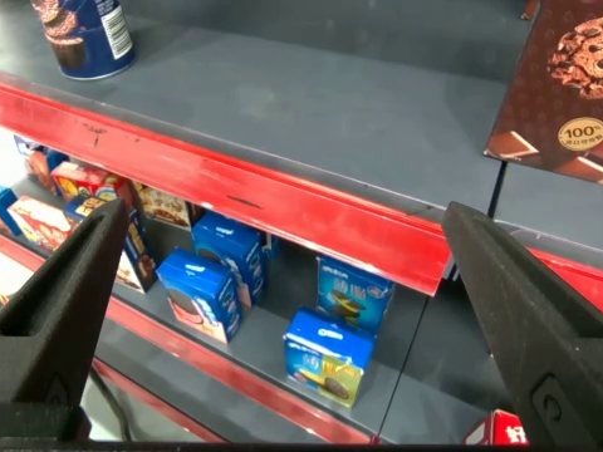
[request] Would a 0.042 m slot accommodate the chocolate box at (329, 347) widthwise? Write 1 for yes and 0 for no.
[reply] 0
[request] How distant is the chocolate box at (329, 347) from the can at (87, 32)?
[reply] 0.405 m
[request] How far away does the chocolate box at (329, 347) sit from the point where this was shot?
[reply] 0.487 m
